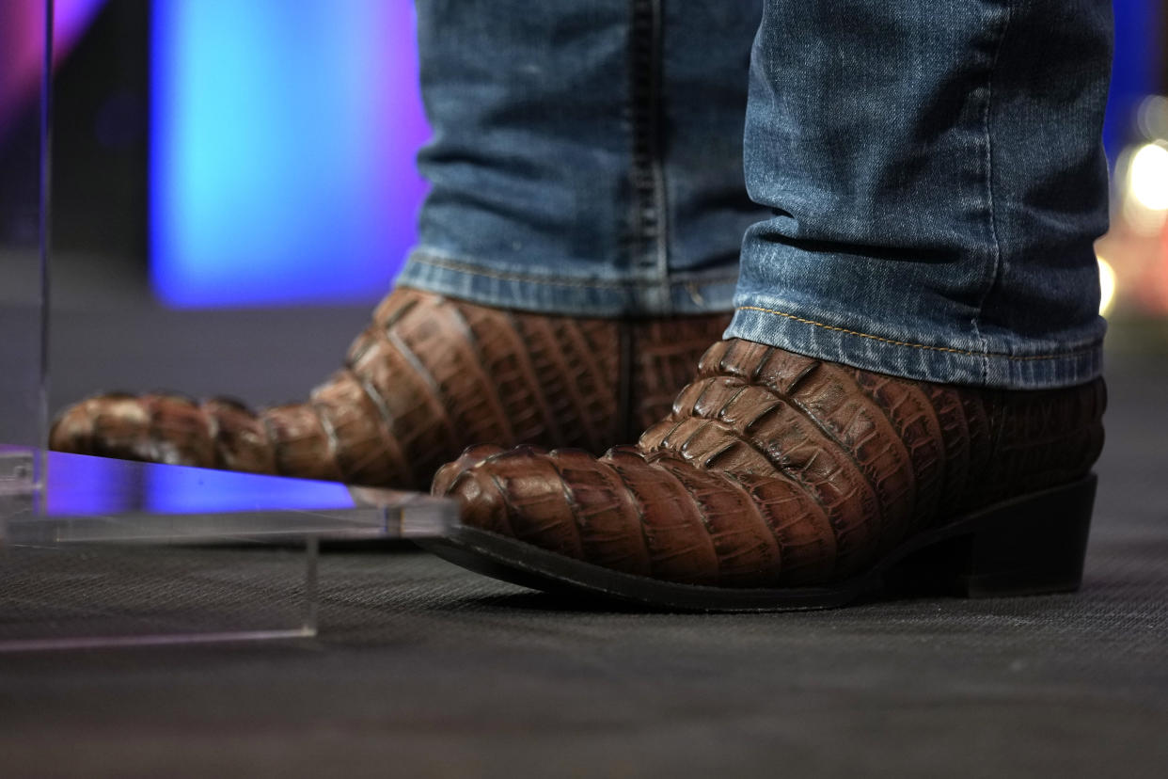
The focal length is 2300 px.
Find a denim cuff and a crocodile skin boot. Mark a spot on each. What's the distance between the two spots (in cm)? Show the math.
Denim cuff: at (916, 352), depth ≈ 95.0 cm
Crocodile skin boot: at (419, 396), depth ≈ 113.8 cm
Gap in the image plane ≈ 21.9 cm
Depth gap = 113.8 − 95.0 = 18.8 cm
Straight-line distance = √(gap in the image plane² + depth gap²) = √(21.9² + 18.8²) = 28.9 cm
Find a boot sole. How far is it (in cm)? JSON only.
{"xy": [915, 566], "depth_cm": 99.5}
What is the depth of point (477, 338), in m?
1.139
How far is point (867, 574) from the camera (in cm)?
95.1
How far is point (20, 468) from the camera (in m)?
0.914
